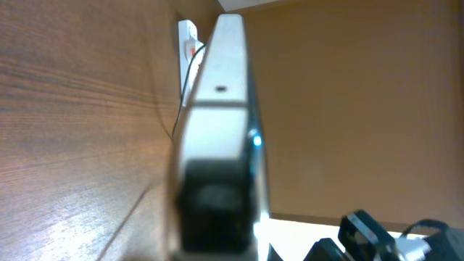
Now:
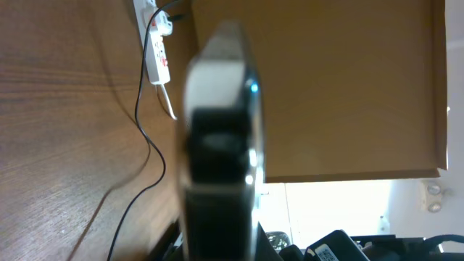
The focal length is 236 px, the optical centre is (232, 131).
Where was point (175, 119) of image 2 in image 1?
hidden
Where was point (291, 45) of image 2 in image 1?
[317, 85]
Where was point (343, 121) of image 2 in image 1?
[366, 164]
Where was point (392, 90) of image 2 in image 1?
[419, 139]
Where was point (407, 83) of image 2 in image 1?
[436, 132]
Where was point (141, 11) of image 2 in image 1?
[184, 43]
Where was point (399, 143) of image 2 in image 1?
[426, 194]
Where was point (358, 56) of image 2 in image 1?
[384, 101]
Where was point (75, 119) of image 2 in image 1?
[117, 127]
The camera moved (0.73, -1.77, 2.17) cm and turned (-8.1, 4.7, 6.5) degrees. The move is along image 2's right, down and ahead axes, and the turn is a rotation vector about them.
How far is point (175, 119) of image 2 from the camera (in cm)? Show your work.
Match in image 1: hidden, so can't triangulate
Estimated depth ~ 61.3 cm
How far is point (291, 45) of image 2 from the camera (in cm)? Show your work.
Match in image 1: (317, 85)
Lens distortion: small
With the camera's turn undone = (317, 85) rotated by (8.1, -4.7, -6.5) degrees = (291, 42)
Shift in y = 42 - 45 = -3 px, too small to triangulate
Estimated depth ~ 81.5 cm
